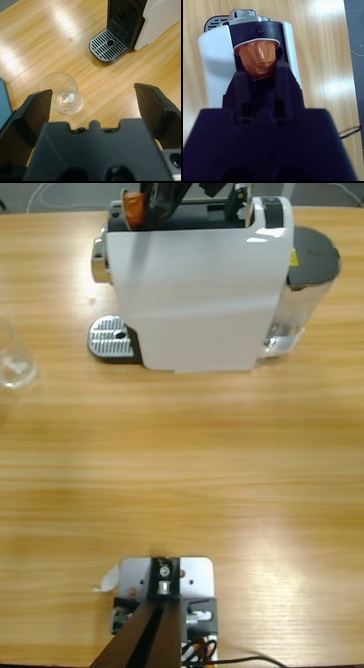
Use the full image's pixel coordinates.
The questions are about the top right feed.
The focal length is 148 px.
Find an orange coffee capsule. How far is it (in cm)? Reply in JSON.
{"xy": [257, 60], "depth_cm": 10.9}
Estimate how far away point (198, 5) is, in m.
0.308
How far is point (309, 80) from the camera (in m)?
0.406
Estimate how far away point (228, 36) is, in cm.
12.4
